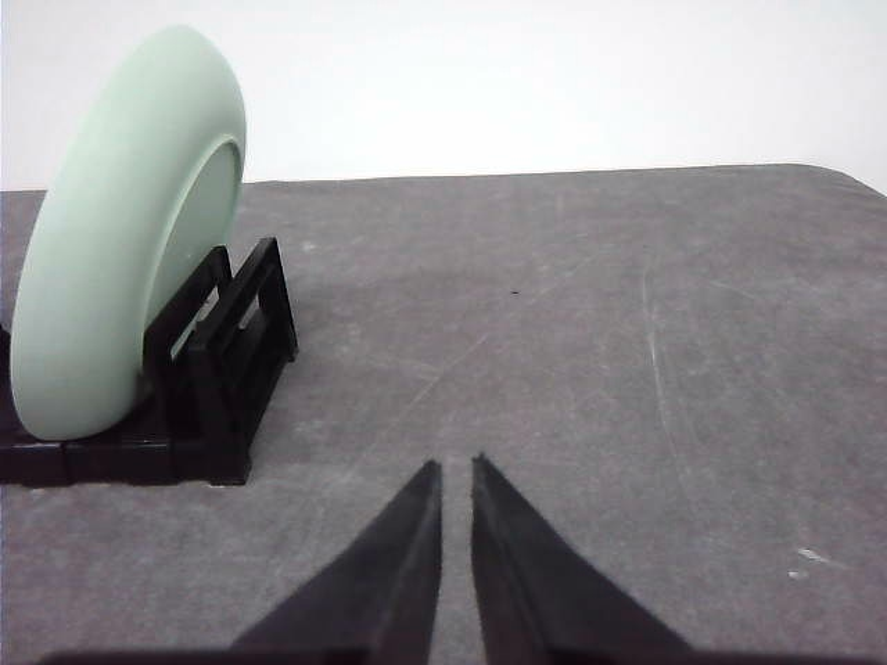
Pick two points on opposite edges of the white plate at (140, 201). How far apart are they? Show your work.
Physical size ≈ 17.2 cm
Edge pixels: (25, 425), (220, 56)
Size in the image = sqrt((220 - 25)^2 + (425 - 56)^2) = 417 px
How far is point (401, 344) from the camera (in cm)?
40.2
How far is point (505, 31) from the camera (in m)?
0.632
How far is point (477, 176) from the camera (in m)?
0.698
